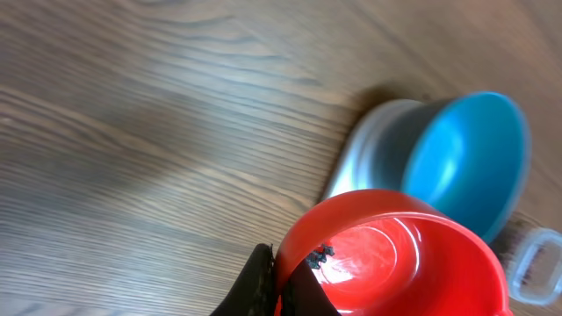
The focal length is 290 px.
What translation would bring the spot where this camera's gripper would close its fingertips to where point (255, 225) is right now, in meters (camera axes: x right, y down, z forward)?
(-0.028, 0.037, 0.207)

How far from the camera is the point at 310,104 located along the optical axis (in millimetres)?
296

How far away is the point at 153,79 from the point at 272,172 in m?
0.140

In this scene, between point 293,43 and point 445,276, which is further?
point 293,43

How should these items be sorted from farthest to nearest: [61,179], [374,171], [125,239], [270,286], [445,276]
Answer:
[374,171], [125,239], [61,179], [445,276], [270,286]

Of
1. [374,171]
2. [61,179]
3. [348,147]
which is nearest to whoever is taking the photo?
[61,179]

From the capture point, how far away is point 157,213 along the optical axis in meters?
0.259

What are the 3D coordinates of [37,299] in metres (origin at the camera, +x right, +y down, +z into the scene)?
(-0.203, 0.117, 0.235)

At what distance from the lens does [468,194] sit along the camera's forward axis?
330mm

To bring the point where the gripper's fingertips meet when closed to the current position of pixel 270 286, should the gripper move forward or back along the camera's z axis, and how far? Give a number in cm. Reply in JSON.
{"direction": "back", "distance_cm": 1.8}

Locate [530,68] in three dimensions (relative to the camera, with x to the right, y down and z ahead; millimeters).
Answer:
(385, -141, 438)

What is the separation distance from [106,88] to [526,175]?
64.5 centimetres

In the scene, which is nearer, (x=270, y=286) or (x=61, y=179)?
(x=270, y=286)

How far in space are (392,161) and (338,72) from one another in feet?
0.368

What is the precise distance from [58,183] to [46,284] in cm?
8.9

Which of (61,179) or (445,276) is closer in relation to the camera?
(445,276)

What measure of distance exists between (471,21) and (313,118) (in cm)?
25.7

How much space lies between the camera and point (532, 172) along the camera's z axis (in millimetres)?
510

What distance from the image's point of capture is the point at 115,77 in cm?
22.2

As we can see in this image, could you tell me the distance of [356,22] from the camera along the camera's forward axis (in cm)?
29.7

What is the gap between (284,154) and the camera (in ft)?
0.975

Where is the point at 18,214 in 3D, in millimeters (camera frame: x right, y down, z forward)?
(-202, 43, 217)

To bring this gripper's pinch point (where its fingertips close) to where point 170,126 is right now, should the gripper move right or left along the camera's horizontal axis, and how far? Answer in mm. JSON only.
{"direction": "left", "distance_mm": 96}

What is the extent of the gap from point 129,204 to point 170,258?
67 millimetres

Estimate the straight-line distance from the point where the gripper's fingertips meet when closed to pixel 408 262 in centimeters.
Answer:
4.9

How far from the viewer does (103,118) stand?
0.737 feet

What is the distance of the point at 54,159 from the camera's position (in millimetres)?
218
